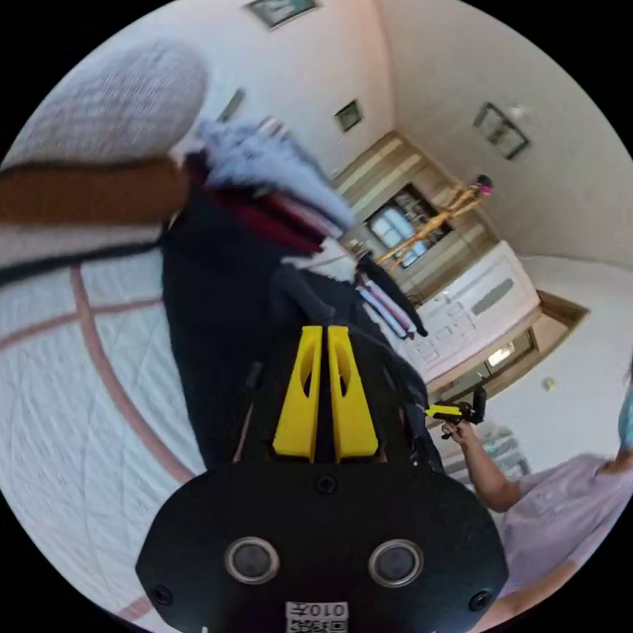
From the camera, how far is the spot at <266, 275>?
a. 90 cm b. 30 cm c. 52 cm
b. 30 cm
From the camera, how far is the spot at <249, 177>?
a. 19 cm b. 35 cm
a. 19 cm
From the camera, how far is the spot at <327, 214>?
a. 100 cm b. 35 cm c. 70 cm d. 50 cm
b. 35 cm
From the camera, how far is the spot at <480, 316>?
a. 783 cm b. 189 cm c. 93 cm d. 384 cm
b. 189 cm
